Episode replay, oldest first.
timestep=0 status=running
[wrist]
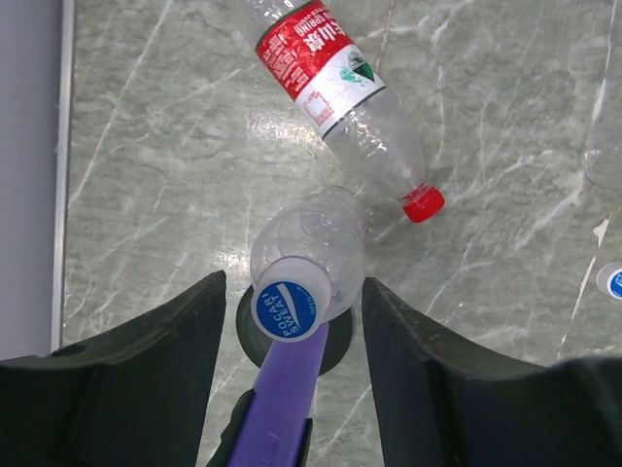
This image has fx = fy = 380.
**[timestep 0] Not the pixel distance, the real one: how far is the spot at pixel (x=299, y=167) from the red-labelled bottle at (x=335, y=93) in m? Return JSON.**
{"answer_m": 0.090}

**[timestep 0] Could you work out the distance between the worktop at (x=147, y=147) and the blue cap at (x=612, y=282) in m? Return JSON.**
{"answer_m": 0.437}

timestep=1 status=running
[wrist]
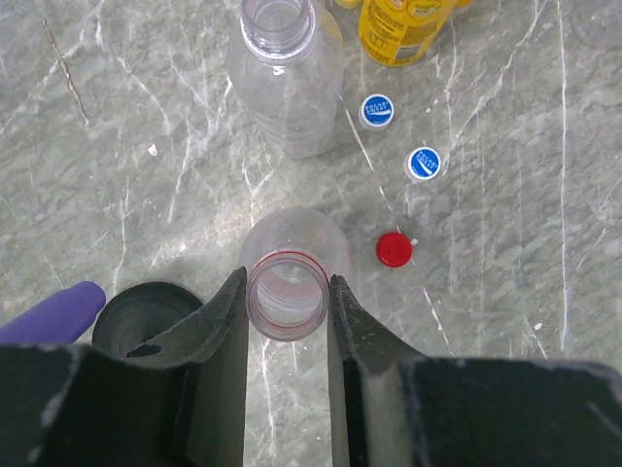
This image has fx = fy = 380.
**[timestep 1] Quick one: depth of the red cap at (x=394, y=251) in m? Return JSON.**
{"answer_m": 0.342}

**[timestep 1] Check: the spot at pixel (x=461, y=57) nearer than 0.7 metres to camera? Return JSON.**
{"answer": true}

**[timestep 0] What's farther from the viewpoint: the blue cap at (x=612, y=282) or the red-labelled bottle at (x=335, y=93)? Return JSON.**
{"answer": "blue cap"}

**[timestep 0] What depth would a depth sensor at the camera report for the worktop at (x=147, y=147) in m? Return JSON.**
{"answer_m": 0.363}

